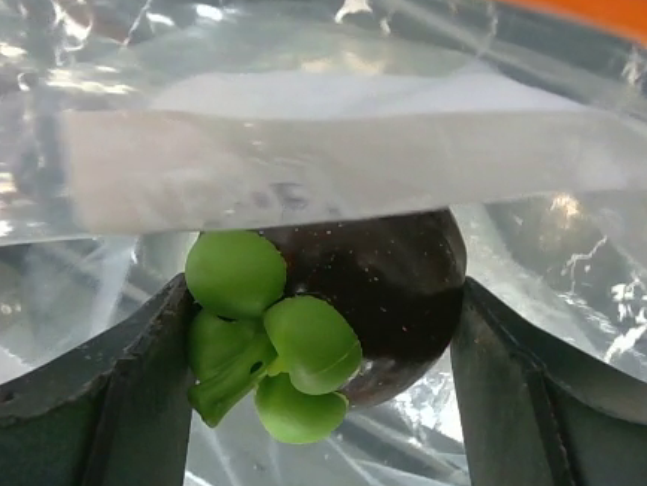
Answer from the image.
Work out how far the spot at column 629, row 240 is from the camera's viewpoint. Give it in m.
0.209
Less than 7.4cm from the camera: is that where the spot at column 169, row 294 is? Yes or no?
No
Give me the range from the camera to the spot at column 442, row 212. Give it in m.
0.136
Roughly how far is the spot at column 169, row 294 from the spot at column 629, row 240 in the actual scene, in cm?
16.7
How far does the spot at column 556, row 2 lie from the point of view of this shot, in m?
0.179
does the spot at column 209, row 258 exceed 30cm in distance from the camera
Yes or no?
No
